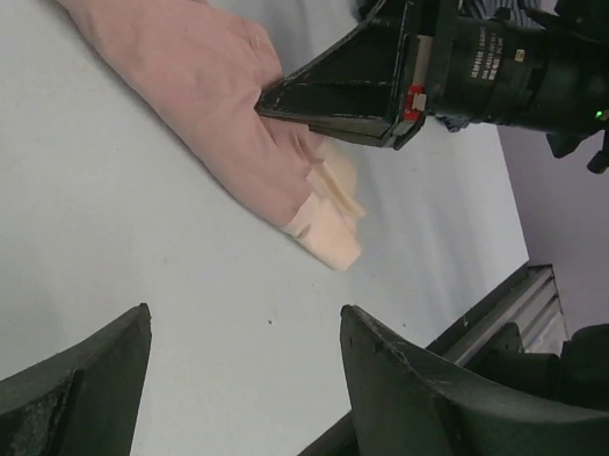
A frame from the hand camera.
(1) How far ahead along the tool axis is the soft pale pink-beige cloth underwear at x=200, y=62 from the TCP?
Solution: 0.17 m.
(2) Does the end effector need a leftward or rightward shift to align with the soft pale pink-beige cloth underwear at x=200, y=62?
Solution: Left.
